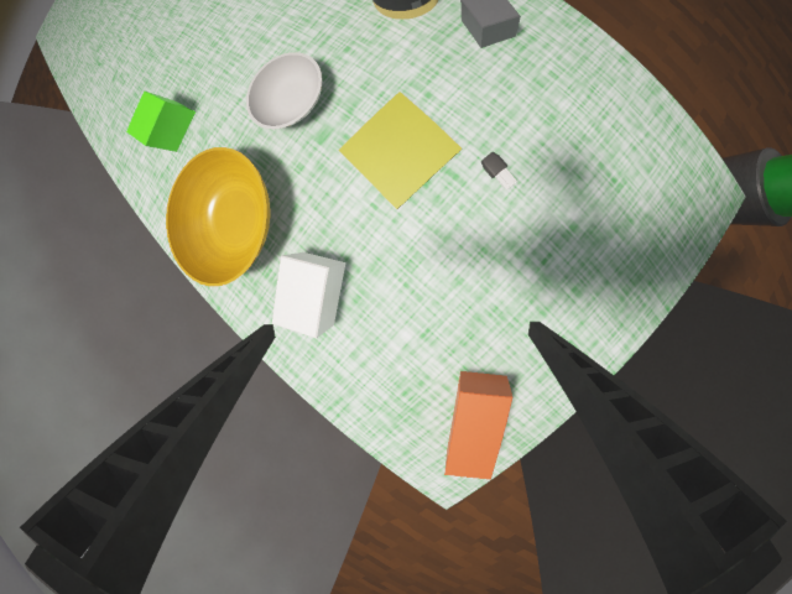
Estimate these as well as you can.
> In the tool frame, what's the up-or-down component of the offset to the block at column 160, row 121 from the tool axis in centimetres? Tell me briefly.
Go 14.0 cm up.
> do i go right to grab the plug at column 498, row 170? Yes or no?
yes
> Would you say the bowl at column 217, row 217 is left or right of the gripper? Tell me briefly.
My answer: left.
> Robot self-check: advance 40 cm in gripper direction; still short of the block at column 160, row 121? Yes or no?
no
